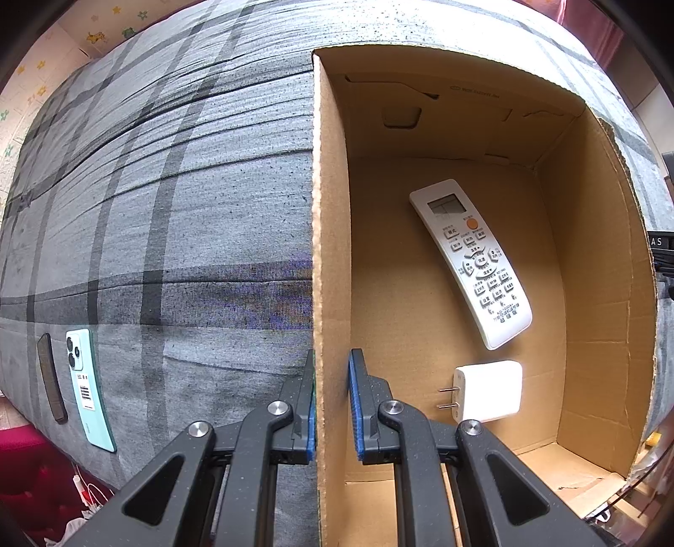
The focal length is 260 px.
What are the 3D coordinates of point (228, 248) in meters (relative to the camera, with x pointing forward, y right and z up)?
(0.209, -0.090, 0.037)

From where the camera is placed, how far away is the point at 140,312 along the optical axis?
0.683 feet

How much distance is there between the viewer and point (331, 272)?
0.315 ft

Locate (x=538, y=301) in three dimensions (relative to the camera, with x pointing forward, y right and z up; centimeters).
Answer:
(17.6, 18.2, -0.9)

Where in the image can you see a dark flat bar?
(51,377)

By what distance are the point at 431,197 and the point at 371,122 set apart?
0.076 m

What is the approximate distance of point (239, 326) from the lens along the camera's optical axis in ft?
0.652

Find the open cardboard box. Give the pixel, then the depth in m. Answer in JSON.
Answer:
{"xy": [324, 236], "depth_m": 0.093}

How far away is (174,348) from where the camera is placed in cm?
20.1

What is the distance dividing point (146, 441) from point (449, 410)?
302mm

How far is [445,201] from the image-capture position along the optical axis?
0.183m

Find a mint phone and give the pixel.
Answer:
(86, 387)

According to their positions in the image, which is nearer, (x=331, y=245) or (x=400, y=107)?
(x=331, y=245)

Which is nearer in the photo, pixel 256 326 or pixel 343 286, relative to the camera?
pixel 343 286

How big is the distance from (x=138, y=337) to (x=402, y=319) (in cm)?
25.0

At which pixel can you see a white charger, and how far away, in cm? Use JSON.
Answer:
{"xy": [489, 398], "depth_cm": 14.7}

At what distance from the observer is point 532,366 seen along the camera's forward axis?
0.556 feet

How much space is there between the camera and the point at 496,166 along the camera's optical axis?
19.4 centimetres

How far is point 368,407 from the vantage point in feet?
0.268

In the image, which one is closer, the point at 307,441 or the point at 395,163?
the point at 307,441

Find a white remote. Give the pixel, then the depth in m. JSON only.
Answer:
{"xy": [470, 263], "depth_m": 0.166}

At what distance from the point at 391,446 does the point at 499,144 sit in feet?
0.819
